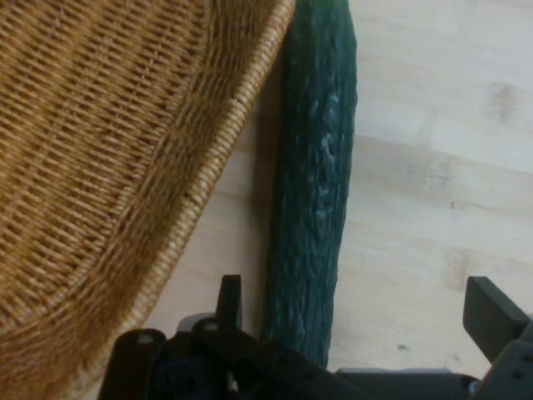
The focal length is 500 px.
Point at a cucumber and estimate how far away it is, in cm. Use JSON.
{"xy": [311, 179], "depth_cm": 23.8}
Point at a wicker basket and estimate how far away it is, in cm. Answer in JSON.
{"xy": [127, 95], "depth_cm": 27.3}
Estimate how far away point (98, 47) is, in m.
0.278
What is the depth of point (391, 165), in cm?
27.6
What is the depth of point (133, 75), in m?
0.276
